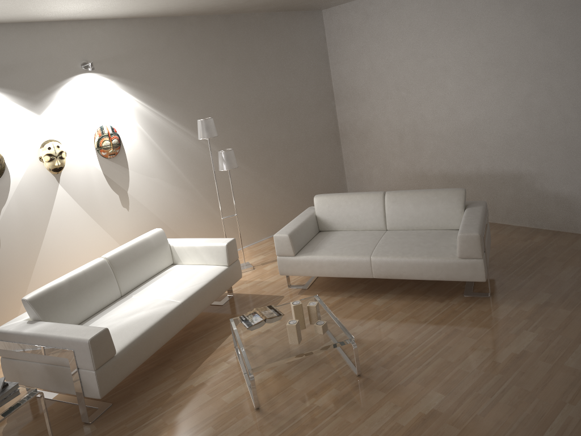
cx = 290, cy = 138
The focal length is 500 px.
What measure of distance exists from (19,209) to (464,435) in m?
3.93

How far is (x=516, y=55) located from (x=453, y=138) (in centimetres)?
118

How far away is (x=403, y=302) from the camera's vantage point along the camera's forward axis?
4.06 metres

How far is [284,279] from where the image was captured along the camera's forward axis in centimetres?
492

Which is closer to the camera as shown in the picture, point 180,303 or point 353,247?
point 180,303

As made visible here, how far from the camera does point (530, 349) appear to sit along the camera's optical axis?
319 cm

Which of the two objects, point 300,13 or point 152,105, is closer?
point 152,105

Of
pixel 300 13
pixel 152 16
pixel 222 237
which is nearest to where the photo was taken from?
pixel 152 16

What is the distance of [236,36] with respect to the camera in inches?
236

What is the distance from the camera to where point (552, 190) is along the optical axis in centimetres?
502

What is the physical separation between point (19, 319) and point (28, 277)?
115cm

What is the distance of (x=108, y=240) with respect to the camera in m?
4.97

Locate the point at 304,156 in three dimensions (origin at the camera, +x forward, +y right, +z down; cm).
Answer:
(668, 19, 24)

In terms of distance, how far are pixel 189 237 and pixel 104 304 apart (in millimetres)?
1716

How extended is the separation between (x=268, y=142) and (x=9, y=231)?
301cm

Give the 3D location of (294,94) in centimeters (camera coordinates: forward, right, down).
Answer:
(658, 5, -58)

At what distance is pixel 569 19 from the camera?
4.60 m

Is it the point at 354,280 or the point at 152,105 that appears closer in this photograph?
the point at 354,280

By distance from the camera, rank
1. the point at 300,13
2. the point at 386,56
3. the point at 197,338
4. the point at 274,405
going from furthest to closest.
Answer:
1. the point at 300,13
2. the point at 386,56
3. the point at 197,338
4. the point at 274,405

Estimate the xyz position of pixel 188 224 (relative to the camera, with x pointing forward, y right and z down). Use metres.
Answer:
(5.55, -1.14, 0.96)

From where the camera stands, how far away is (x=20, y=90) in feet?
14.7

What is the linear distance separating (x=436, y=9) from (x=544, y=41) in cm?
125

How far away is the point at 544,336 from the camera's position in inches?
130
